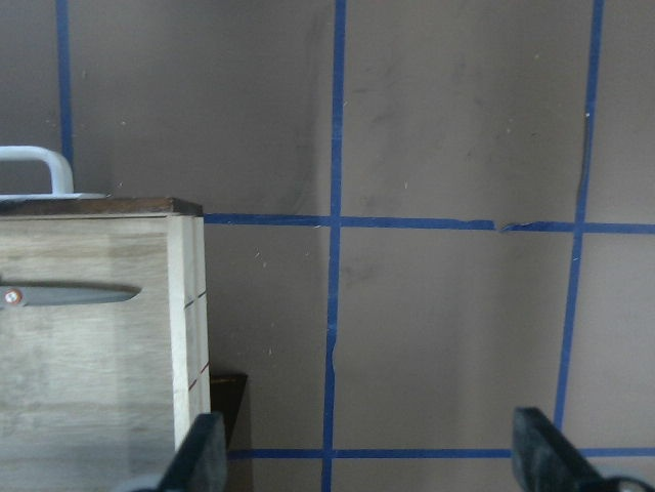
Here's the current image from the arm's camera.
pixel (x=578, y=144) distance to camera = 0.451 m
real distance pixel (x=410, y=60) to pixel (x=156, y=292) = 0.297 m
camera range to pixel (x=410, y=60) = 0.432 m
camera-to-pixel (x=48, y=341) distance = 0.333 m
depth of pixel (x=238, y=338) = 0.464 m
